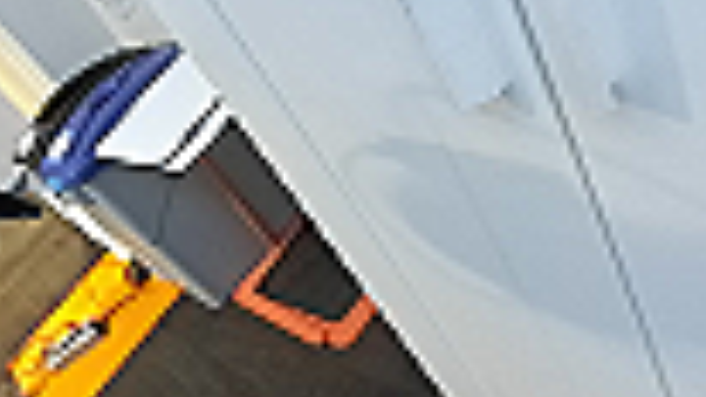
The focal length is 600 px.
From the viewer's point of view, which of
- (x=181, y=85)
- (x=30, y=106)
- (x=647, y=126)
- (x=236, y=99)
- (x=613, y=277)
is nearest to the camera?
(x=647, y=126)

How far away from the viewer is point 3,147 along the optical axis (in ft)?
6.650

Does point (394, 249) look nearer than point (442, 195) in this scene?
No

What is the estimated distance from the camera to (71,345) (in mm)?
1945

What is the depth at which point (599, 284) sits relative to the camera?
522 mm

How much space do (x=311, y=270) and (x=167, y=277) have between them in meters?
0.570

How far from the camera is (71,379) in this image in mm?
1885

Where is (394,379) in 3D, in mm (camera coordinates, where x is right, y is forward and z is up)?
(88, 1339, -402)

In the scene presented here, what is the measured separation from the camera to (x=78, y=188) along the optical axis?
1443mm

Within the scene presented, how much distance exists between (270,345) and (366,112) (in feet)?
3.869

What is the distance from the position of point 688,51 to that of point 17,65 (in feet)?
6.995

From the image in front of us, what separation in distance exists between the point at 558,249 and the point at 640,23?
0.236 metres

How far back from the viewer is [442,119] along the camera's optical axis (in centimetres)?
47.2

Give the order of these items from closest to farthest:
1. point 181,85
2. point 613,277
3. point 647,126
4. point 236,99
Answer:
point 647,126 < point 613,277 < point 236,99 < point 181,85

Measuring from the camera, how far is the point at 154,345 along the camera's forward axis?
181.3 centimetres

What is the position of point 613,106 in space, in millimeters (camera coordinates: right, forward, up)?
(143, 360, 51)

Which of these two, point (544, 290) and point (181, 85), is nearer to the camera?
point (544, 290)

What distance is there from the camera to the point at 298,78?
21.78 inches

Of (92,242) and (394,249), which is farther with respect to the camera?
(92,242)

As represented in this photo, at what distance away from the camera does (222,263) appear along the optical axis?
176.0 centimetres

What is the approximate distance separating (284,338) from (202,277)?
0.336 m

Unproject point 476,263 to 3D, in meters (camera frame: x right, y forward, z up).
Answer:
(0.121, 0.625, -0.066)

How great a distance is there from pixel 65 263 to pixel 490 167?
8.076 ft
